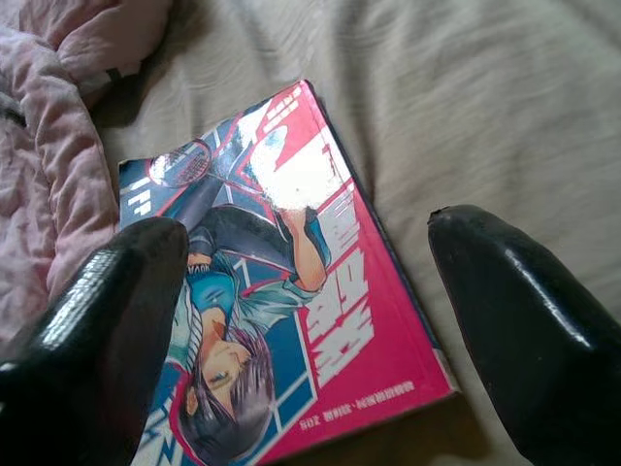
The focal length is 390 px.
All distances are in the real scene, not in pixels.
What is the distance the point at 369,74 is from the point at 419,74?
33 millimetres

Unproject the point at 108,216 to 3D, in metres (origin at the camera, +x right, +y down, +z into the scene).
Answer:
(-0.137, -0.010, 0.265)

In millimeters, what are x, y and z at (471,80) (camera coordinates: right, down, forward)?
(92, -84, 214)

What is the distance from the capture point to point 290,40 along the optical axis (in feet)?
0.975

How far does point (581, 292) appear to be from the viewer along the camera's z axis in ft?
0.202

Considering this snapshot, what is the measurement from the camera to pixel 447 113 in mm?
209

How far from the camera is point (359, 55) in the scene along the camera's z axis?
0.258m

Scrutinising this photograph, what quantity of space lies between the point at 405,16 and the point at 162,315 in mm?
261

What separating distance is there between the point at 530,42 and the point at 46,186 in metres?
0.332

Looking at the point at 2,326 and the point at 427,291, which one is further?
the point at 2,326

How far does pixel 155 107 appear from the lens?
32.6 cm

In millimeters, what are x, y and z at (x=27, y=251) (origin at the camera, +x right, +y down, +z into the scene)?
(-187, 15, 257)

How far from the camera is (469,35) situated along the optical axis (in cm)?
23.1

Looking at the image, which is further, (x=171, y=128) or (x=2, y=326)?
(x=171, y=128)

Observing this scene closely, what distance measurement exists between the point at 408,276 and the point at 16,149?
1.008 feet

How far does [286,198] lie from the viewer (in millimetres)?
214

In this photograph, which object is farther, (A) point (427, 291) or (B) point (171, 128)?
(B) point (171, 128)

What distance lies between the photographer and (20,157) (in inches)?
11.53

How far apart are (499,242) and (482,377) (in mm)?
30

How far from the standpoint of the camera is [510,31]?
220 mm

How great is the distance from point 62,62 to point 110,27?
0.051 metres

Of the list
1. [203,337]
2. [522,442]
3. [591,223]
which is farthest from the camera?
[203,337]

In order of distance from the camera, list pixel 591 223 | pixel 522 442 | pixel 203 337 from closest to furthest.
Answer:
pixel 522 442
pixel 591 223
pixel 203 337
